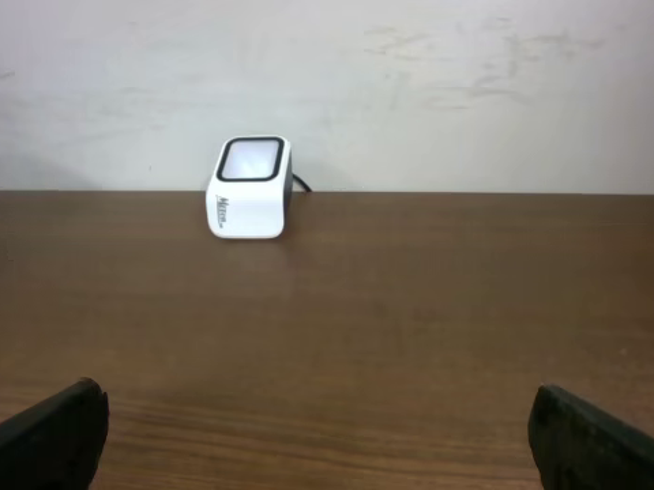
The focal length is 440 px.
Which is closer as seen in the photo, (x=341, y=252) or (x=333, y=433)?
(x=333, y=433)

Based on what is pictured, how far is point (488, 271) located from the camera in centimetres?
44.5

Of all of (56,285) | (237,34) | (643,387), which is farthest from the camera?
(237,34)

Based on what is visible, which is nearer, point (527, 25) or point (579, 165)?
point (527, 25)

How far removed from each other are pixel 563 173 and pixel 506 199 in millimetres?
83

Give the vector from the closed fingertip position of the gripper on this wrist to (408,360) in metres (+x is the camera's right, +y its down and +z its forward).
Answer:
(0.065, 0.054, 0.247)

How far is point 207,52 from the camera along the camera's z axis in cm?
56.9

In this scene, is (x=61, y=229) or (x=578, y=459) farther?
(x=61, y=229)

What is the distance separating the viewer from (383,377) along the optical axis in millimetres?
326

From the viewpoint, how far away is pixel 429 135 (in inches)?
23.15

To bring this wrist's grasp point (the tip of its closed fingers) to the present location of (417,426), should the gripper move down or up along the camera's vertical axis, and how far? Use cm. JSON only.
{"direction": "down", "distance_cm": 8.4}

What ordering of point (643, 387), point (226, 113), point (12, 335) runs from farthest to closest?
point (226, 113) → point (12, 335) → point (643, 387)

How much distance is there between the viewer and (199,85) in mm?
591

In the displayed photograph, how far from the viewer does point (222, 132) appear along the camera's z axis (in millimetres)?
620

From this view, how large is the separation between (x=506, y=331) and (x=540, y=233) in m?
0.19

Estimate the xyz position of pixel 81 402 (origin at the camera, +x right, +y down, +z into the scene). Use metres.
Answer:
(-0.048, 0.031, 0.084)

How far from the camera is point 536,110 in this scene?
55.5 cm

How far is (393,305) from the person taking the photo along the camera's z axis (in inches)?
15.79

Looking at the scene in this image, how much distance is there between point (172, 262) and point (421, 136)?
35.5 centimetres

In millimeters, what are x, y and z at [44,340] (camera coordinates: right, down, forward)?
(-245, 83, 374)

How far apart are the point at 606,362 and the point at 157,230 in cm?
48.8

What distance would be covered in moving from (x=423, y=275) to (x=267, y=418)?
0.22 meters

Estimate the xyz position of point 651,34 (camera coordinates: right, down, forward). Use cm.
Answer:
(36.3, -23.5, 49.7)

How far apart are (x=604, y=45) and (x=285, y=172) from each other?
0.39 metres

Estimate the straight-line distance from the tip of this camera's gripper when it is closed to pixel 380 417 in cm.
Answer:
21.9

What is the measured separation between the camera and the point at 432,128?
583mm

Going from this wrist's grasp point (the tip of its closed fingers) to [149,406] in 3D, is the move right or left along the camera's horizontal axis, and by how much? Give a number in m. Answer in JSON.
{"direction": "left", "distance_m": 0.124}
